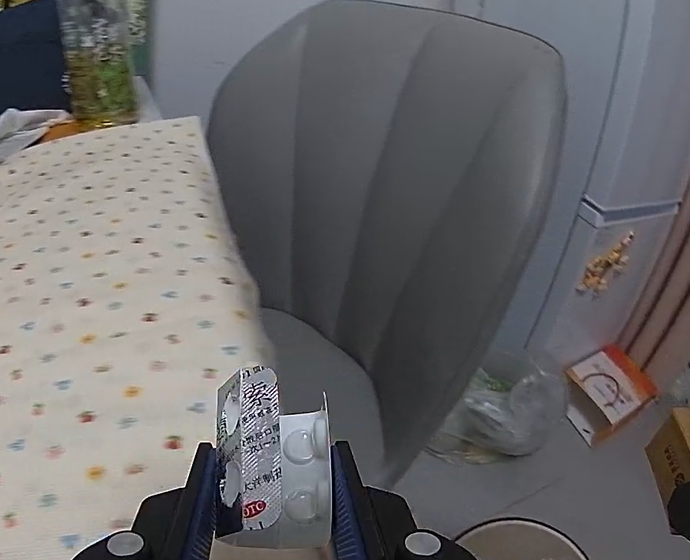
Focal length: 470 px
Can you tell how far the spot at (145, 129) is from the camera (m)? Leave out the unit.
0.482
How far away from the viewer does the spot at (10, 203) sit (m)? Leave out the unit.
0.344
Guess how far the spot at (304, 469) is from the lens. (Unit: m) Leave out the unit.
0.101
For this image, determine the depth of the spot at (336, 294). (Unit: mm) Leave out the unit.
658
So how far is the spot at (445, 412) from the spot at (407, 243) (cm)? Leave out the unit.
19.2
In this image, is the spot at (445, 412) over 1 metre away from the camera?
No
